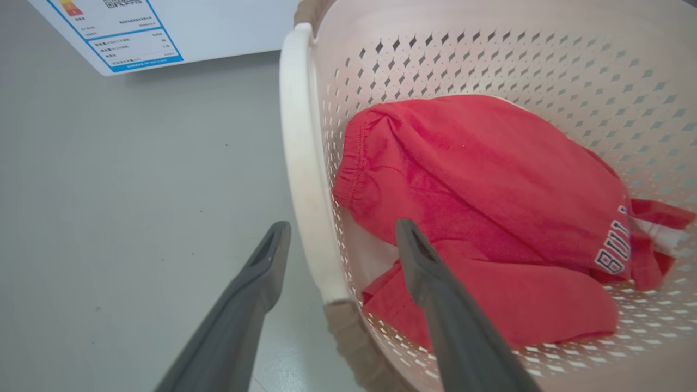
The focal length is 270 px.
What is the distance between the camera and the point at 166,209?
0.915 ft

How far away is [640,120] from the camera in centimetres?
20.8
